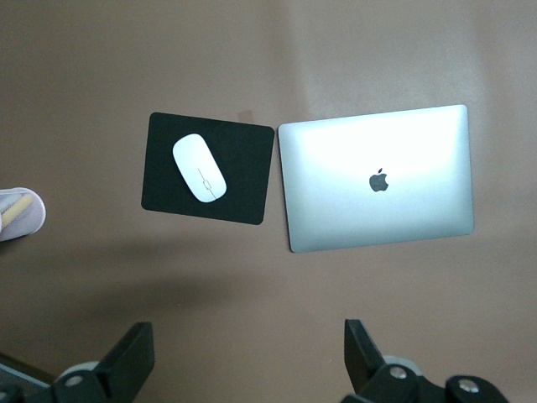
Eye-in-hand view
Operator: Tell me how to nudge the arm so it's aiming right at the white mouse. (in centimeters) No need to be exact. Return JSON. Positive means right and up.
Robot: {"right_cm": -11, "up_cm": 10}
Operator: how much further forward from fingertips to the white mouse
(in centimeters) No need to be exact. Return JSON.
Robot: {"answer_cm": 36}
